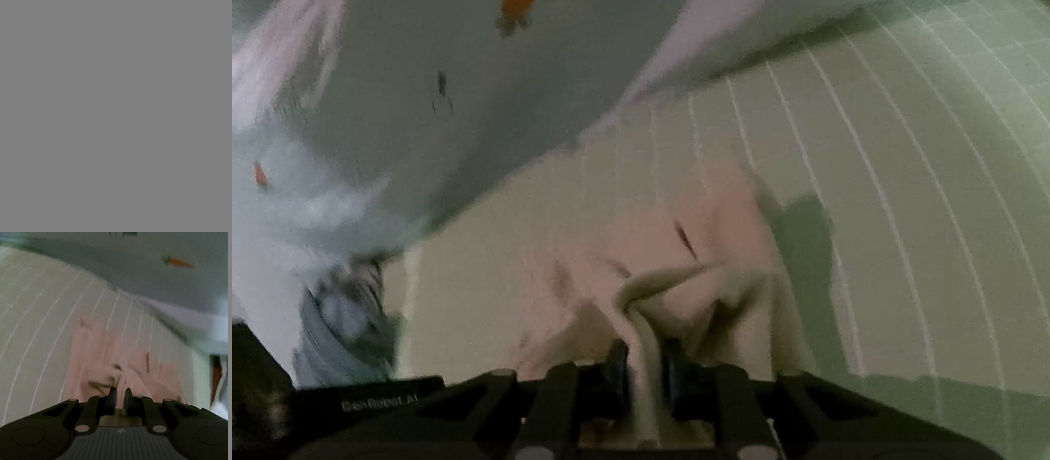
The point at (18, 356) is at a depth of 168 mm.
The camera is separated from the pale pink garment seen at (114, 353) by 252 mm.
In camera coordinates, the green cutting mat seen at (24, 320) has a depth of 194 mm.
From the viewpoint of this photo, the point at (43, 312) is 217 mm away.
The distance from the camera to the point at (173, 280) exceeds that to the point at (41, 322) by 61 mm.
